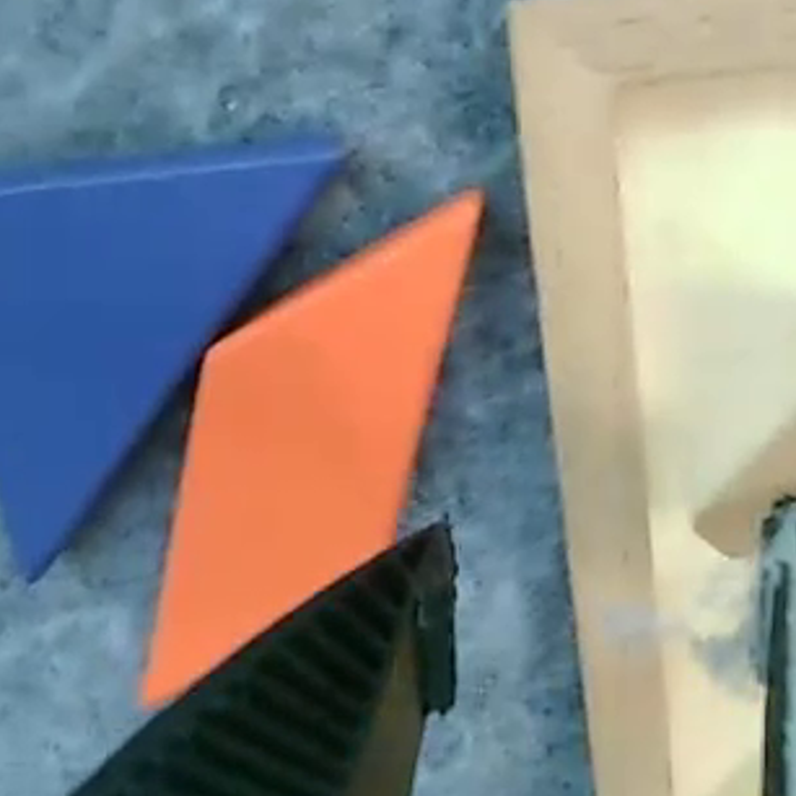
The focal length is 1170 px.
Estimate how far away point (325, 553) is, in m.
0.13
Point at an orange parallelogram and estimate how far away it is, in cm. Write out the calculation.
Position in the image: (317, 447)
Edge pixels: (192, 418), (410, 477)
Span in the image = √((410 - 192)² + (477 - 418)²) = 226 px
Actual span ≈ 2.5 cm
Distance = focal length × actual span / span in the image = 1170 × 2.5 / 226 = 12.9 cm
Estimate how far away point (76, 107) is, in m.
0.13
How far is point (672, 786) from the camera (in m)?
0.15
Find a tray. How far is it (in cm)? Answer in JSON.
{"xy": [561, 281], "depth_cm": 12.5}
